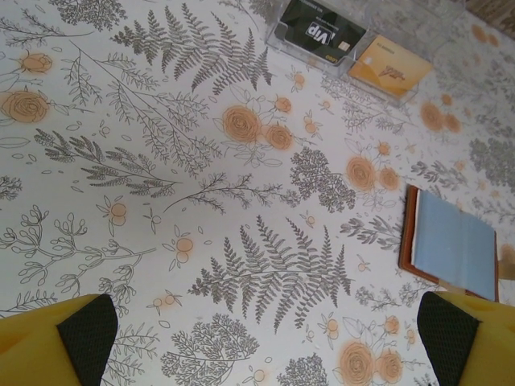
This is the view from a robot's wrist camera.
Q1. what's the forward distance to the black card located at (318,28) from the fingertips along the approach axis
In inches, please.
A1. 12.4 in

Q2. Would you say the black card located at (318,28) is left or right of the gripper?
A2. right

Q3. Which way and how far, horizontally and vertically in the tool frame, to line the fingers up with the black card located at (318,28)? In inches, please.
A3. right 2.4 in, up 3.4 in

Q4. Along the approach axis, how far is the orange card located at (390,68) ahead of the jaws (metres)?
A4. 0.334 m

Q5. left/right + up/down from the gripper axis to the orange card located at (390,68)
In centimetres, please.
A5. right 15.4 cm, up 4.4 cm

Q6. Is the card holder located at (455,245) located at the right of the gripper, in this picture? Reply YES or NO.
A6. YES

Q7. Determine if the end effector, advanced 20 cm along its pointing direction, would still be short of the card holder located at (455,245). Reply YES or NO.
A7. YES

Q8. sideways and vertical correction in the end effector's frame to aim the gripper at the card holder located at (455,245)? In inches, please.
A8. right 9.0 in, down 5.7 in

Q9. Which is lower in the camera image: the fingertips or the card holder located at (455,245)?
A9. the fingertips

